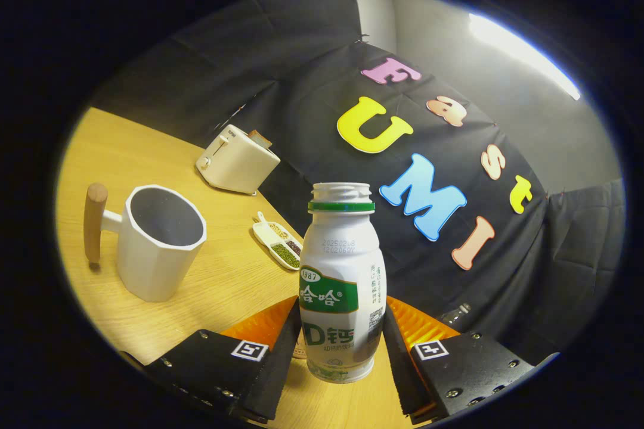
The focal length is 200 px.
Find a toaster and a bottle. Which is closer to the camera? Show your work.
Toaster: at (237, 159), depth ≈ 47.0 cm
Bottle: at (343, 280), depth ≈ 10.1 cm
Compare the depths: 10.1 < 47.0
Closer to the camera: bottle
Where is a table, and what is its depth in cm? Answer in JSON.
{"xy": [225, 286], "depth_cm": 23.9}
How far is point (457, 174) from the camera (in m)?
0.807
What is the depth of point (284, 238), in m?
0.519
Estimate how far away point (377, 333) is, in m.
0.116
